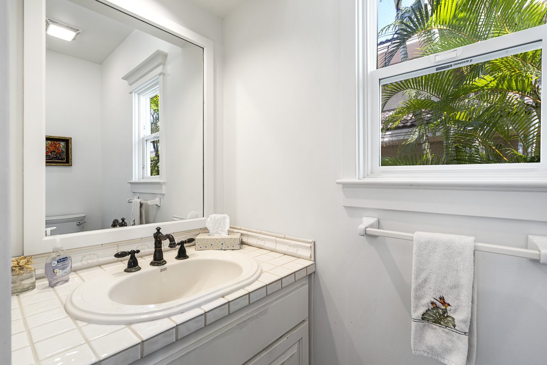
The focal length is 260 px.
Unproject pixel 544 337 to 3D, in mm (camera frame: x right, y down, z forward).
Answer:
(807, 462, 769)

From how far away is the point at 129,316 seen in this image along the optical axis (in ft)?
2.38

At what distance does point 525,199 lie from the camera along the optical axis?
0.77 meters

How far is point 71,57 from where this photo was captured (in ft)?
3.67

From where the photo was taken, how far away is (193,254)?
1.33 m

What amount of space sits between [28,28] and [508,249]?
1.79 m

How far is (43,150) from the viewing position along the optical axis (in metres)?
1.04

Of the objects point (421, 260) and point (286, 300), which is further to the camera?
point (286, 300)

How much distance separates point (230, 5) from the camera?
1.58 metres

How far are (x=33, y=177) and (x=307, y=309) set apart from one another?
128cm

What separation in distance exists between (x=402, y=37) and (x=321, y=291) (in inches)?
46.3

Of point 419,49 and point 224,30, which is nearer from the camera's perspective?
point 419,49

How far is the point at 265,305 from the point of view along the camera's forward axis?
0.99 meters

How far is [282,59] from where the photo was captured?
137 centimetres

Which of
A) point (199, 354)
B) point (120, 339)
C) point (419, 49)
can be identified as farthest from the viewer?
point (419, 49)

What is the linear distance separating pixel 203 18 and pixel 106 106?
0.83 meters

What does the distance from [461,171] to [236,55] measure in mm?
1374

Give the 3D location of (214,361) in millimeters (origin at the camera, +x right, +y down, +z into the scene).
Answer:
(-185, 560, 810)

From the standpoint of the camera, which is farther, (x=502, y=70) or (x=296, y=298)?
(x=296, y=298)

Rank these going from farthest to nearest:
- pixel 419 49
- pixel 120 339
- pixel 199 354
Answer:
pixel 419 49
pixel 199 354
pixel 120 339

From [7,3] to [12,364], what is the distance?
0.74 m

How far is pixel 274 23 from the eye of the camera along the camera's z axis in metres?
1.41

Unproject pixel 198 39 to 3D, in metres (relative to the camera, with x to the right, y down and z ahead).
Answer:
(-0.45, -0.86, 1.55)
